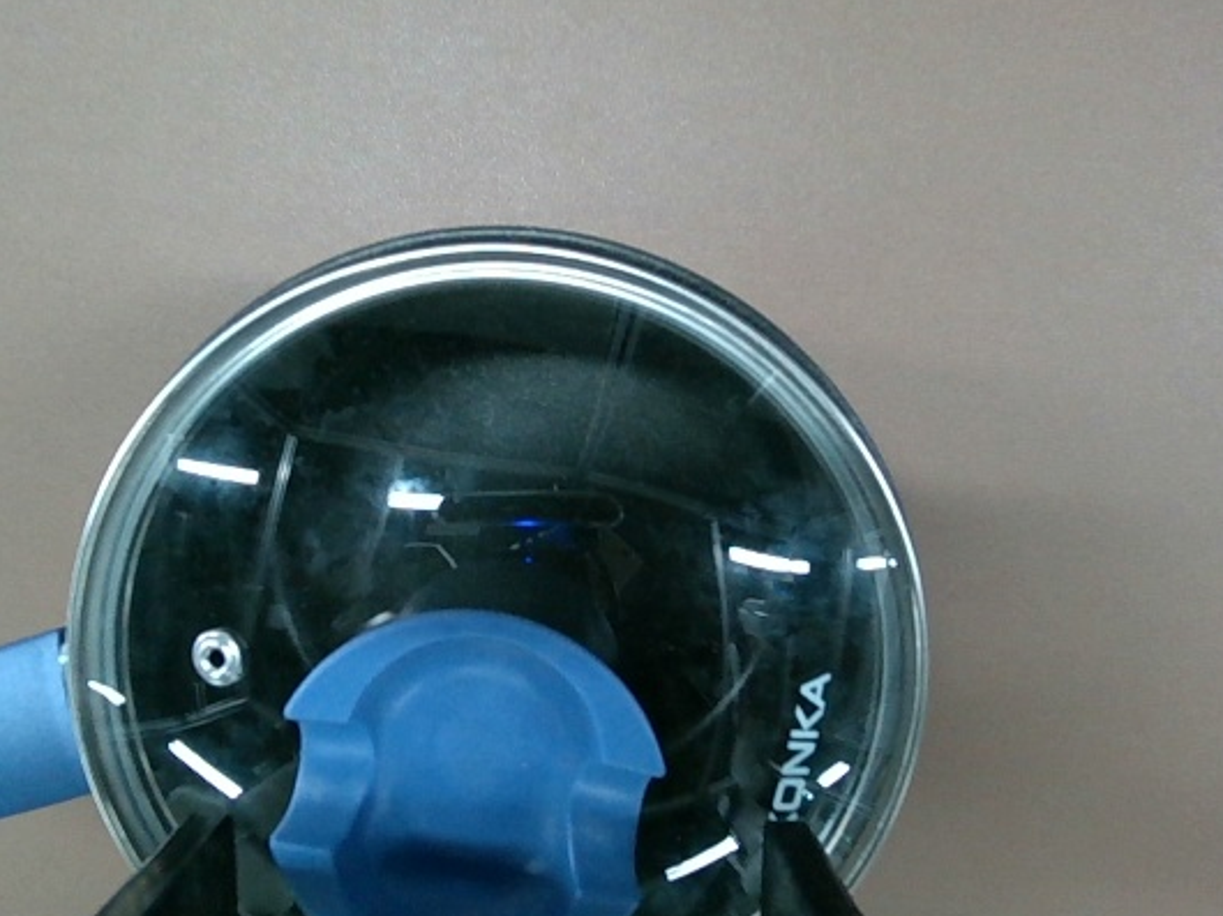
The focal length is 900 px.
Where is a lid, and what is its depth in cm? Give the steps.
Location: (497, 568)
Edges: (70, 635), (924, 635)
Size in pixels = 924 − 70 = 854 px
Actual size ≈ 17.2 cm
Depth = focal length × actual size ÷ size in pixels = 900 × 17.2 ÷ 854 = 18.1 cm
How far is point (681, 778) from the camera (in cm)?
17.9
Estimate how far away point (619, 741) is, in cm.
13.5
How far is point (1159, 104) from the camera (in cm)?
23.4
